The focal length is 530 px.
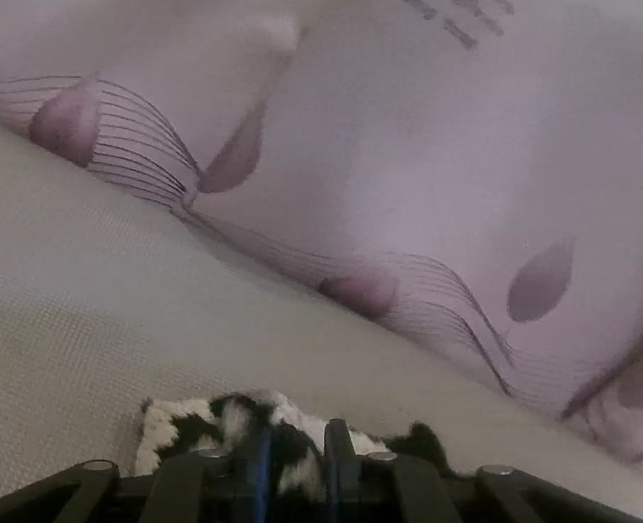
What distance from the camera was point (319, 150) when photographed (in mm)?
341

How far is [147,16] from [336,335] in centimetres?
25.4

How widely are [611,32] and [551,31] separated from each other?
55mm

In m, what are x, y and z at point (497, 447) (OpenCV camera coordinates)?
(0.133, 0.137, 0.369)

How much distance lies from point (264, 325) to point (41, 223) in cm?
15.3

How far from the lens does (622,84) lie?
0.34 metres

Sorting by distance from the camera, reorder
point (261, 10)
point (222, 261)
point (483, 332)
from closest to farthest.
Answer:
point (261, 10), point (222, 261), point (483, 332)

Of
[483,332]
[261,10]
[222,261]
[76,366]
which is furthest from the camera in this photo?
[483,332]

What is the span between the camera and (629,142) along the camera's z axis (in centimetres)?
35.8

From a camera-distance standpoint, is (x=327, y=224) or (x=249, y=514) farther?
(x=327, y=224)

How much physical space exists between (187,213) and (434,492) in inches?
12.42

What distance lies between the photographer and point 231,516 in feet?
0.28

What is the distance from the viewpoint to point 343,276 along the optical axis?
39.1 cm

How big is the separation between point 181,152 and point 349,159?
0.371 feet

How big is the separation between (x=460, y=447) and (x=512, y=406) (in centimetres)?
12.5

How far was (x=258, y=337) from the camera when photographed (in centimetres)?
31.9

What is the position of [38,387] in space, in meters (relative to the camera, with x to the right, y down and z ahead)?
(-0.123, 0.053, 0.204)

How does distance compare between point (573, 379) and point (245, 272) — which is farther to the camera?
point (573, 379)

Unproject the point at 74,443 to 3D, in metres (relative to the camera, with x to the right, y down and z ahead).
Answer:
(-0.102, 0.073, 0.194)

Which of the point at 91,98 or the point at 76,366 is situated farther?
the point at 91,98

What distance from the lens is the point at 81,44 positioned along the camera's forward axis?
0.32 metres

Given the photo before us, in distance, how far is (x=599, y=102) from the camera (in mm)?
342

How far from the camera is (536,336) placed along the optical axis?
44.4cm
